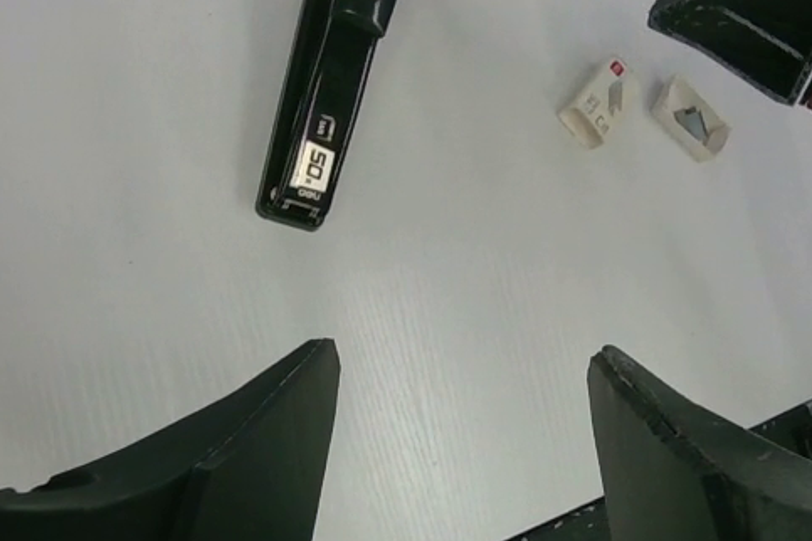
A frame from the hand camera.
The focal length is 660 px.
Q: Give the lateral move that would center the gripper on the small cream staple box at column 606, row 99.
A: right by 8.7 centimeters
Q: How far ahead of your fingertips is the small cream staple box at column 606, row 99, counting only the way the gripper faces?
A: 25.7 centimeters
